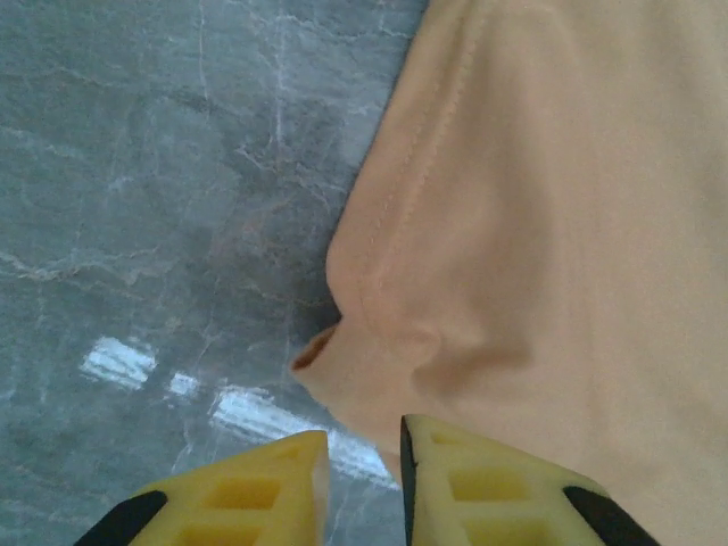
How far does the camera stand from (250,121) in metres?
0.114

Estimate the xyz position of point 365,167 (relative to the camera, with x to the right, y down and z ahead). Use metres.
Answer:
(0.002, -0.029, 0.122)

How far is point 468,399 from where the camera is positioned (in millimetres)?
140

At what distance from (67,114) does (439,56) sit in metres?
0.094

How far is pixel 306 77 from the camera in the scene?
113 mm

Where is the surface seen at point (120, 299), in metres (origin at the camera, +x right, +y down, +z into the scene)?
(-0.065, 0.007, 0.121)

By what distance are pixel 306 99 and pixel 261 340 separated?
68 millimetres

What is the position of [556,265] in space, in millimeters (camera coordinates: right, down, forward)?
(62, -3, 138)

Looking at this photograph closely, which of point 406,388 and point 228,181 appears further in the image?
point 406,388

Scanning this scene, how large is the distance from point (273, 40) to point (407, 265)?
2.72 inches

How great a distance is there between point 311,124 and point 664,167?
108mm

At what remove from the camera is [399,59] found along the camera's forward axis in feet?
0.380

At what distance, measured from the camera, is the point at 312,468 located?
0.073 m

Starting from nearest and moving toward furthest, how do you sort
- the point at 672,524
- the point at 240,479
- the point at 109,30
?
the point at 240,479 < the point at 109,30 < the point at 672,524

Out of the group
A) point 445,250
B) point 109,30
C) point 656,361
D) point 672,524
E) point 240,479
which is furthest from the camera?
point 672,524

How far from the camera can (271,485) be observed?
0.227 ft

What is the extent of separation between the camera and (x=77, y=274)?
0.117 metres

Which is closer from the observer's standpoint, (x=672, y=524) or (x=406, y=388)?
(x=406, y=388)

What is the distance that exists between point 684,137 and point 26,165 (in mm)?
183

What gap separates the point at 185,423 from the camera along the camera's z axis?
0.133m

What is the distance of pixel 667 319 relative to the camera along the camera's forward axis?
0.496ft

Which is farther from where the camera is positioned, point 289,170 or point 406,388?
point 406,388

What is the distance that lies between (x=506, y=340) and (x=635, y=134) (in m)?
0.072
